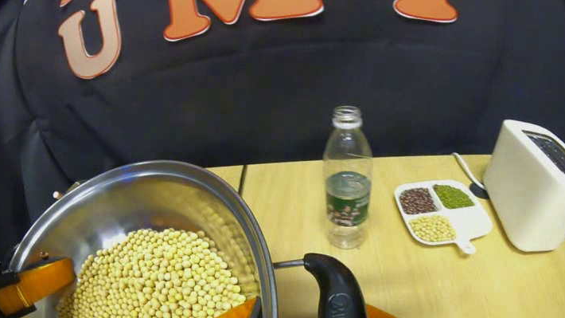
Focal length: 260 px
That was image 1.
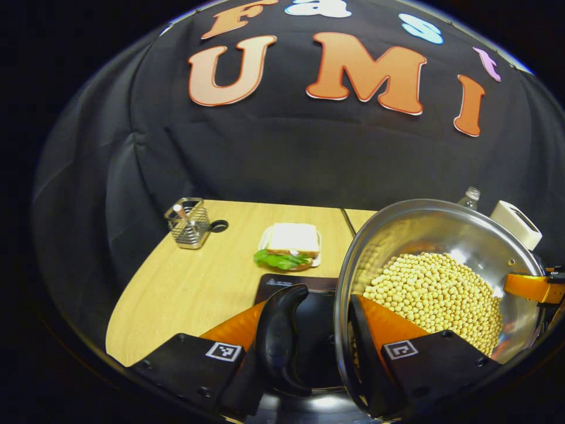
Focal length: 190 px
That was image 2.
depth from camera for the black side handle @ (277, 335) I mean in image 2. That's 7.8 cm.
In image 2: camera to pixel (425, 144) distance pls Close to 41.9 cm.
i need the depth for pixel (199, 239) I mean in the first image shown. About 19.3 cm.
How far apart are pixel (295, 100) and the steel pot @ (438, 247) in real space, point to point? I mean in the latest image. Estimated: 50.7 cm.
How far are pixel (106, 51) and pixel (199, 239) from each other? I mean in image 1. It comes to 59.1 cm.
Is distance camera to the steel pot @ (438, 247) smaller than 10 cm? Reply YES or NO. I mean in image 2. NO
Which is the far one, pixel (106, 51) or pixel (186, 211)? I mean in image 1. That's pixel (106, 51).
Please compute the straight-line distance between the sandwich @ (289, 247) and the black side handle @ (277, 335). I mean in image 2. Looks like 30.7 cm.
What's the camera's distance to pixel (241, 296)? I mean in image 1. Its depth is about 14.7 cm.
